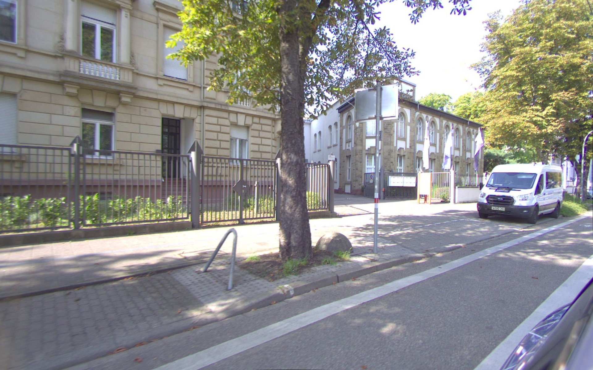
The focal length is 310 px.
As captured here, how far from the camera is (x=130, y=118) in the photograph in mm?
12769

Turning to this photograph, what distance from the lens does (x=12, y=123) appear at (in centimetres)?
1062

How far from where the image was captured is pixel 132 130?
42.0 ft

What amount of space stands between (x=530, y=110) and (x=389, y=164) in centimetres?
998

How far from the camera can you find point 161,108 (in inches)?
532

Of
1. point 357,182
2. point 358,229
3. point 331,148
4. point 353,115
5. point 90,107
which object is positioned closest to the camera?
point 353,115

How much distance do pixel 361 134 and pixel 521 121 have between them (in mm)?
11155

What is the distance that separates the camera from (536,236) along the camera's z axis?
29.5 ft

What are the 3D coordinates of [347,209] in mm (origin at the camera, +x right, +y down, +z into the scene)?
(2511, 1239, 13880)

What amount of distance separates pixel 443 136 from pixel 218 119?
23993 mm

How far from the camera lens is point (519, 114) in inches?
642

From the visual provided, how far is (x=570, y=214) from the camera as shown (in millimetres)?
15518

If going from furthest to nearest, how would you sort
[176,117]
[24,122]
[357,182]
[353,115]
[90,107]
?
[357,182] > [176,117] > [90,107] > [24,122] > [353,115]

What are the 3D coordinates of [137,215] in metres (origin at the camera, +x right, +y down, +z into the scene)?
(-4.03, 0.87, 7.99)

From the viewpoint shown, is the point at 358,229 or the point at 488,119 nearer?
the point at 358,229

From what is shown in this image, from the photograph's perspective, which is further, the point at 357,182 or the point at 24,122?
the point at 357,182

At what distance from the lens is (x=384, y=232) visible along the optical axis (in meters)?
8.92

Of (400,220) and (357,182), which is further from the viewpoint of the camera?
(357,182)

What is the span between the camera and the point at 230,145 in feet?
53.7

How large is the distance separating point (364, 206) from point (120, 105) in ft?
38.8

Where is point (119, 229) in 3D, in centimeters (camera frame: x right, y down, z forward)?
(-407, 109, 723)

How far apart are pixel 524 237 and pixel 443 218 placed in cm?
340

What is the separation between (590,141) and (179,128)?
3039cm
